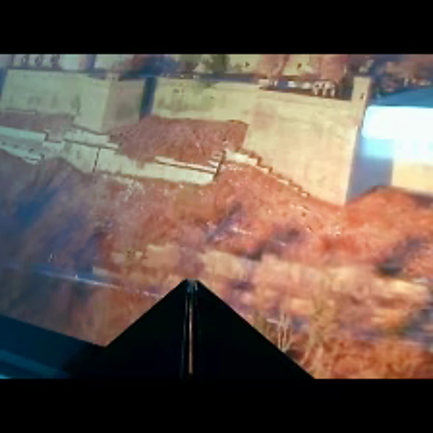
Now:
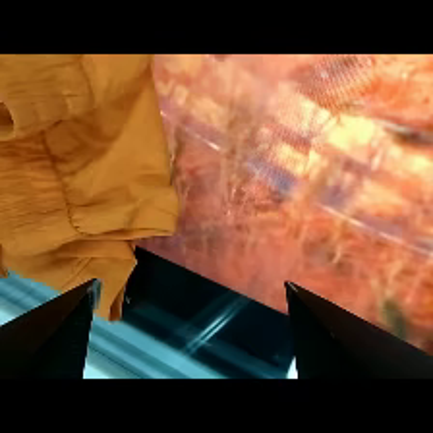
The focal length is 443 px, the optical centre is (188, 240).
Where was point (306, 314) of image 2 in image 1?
on the gripper
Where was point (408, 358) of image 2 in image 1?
on the gripper
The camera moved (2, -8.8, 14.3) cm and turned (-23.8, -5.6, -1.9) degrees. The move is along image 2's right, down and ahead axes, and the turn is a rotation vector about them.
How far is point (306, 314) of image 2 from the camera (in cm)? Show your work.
Same point in image 1: it moves with the camera, so can't triangulate
Depth ≈ 13.7 cm
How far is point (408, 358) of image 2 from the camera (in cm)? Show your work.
Same point in image 1: it moves with the camera, so can't triangulate
Depth ≈ 10.3 cm
